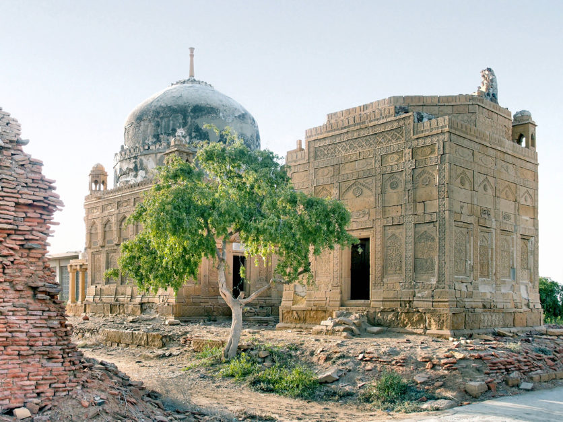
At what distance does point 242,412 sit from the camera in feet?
31.1

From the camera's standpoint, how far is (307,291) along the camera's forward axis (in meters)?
16.0

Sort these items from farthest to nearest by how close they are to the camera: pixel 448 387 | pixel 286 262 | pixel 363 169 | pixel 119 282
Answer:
pixel 119 282 > pixel 363 169 > pixel 286 262 > pixel 448 387

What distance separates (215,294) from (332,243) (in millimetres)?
9131

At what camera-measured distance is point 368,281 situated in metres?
17.1

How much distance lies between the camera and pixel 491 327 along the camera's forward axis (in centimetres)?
1426

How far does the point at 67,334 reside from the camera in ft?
26.2

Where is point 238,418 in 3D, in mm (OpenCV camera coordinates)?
(-676, 3227, 9258)

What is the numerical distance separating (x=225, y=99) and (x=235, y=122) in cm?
140

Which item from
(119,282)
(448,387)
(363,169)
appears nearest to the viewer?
(448,387)

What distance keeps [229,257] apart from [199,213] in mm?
9291

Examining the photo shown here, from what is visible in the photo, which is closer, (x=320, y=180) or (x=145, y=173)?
(x=320, y=180)

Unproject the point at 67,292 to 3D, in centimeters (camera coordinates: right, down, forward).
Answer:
(-1122, 426, 3114)

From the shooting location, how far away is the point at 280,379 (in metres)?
11.6

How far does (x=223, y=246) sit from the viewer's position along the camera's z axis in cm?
1316

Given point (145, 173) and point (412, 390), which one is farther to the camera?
point (145, 173)

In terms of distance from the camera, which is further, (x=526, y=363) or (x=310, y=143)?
(x=310, y=143)

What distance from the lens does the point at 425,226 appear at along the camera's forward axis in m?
14.0

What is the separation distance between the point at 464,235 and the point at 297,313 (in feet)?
15.9

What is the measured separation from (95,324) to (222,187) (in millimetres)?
10231

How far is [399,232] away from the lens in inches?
570

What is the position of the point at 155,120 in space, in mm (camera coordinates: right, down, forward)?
(-5523, -3998, 26172)

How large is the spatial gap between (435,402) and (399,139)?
22.6 feet
